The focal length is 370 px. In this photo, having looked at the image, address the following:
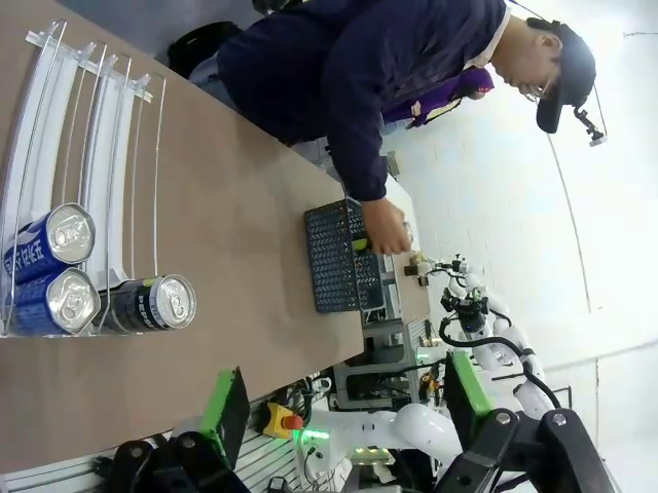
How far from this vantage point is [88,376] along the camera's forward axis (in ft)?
1.197

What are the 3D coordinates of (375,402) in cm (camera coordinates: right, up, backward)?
(35.5, -115.0, -269.4)

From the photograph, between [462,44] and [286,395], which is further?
[286,395]

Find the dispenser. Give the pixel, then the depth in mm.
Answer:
(104, 154), 432 mm

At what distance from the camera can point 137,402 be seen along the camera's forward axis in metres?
0.421

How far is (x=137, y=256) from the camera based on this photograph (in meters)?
0.475

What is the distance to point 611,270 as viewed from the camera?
3.427 metres

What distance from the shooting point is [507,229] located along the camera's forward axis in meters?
4.076

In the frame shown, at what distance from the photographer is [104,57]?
43.3cm

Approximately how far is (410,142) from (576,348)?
130.88 inches

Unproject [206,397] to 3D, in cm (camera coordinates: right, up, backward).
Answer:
(-19.5, -23.1, -54.0)

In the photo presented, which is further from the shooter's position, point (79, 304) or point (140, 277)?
point (140, 277)

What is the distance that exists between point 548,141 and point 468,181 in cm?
119.3

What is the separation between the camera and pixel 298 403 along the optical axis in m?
1.038

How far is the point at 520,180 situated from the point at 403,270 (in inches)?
95.93

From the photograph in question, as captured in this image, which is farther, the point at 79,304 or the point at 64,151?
the point at 64,151

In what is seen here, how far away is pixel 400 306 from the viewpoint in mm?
2536

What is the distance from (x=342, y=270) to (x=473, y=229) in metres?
3.758
